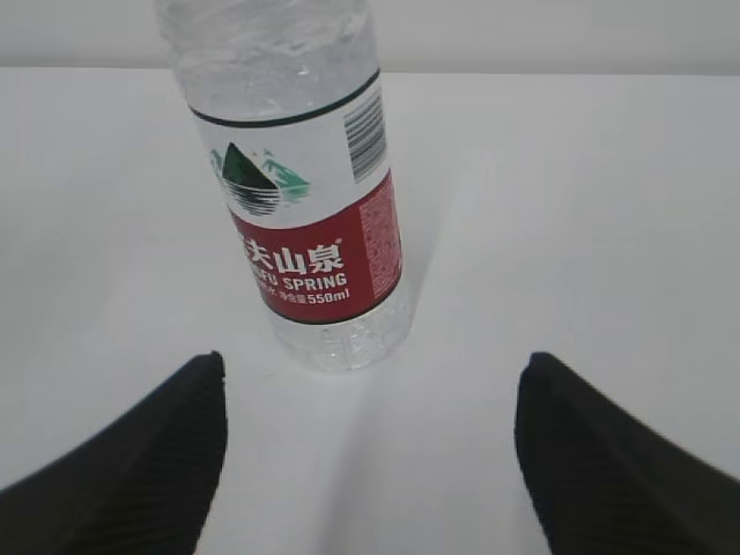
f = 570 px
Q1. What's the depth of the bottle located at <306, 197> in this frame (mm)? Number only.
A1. 184

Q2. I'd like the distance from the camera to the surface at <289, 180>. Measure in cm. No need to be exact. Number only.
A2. 18

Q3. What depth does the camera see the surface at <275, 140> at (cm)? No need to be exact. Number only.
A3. 17

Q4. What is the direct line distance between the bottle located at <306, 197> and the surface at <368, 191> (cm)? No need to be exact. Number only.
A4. 2

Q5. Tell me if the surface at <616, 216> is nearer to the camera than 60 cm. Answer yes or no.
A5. yes

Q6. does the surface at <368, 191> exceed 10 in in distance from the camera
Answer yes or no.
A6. no

